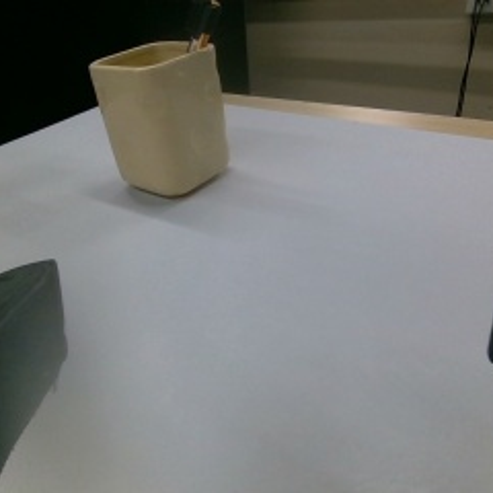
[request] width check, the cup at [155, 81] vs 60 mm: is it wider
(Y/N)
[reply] Y
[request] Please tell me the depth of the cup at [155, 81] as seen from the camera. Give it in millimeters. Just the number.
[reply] 323
